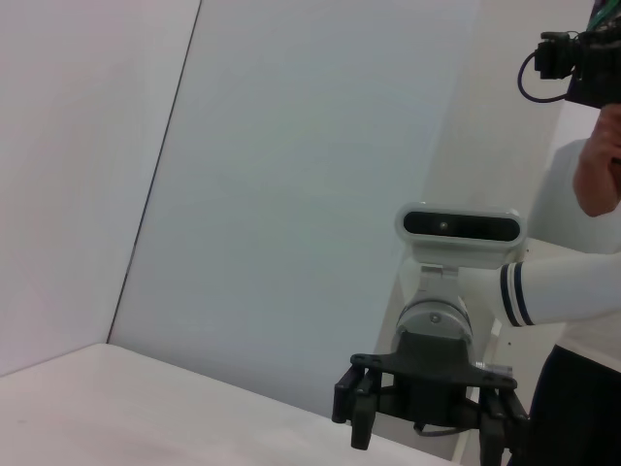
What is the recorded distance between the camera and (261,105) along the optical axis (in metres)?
0.88

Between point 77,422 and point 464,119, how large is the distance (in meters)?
1.58

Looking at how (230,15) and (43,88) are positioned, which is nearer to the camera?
(43,88)

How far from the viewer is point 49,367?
736 mm

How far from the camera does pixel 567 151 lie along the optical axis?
3156 millimetres

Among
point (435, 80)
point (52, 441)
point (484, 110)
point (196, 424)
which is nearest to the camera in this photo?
point (52, 441)

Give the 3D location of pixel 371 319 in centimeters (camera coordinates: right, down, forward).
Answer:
(9.9, 12.5, 87.3)

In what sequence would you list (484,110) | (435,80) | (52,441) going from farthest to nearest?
1. (484,110)
2. (435,80)
3. (52,441)

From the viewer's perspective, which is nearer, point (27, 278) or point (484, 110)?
point (27, 278)

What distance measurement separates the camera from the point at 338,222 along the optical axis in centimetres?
87.2

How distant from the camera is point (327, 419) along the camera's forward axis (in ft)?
2.74

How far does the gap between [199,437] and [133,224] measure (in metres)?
0.35

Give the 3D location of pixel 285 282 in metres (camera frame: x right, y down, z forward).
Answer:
(-0.027, 0.069, 0.879)

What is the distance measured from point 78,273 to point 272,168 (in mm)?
306

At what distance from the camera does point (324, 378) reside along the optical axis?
34.58 inches

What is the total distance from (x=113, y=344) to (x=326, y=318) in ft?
1.07

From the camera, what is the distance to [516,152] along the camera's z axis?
1866 mm

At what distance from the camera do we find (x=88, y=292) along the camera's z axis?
801mm

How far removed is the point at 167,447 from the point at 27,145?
13.31 inches

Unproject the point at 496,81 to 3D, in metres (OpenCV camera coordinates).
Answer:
(0.610, -0.491, 1.892)

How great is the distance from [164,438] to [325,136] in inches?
18.51

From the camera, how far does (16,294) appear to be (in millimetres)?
645

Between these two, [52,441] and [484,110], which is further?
[484,110]
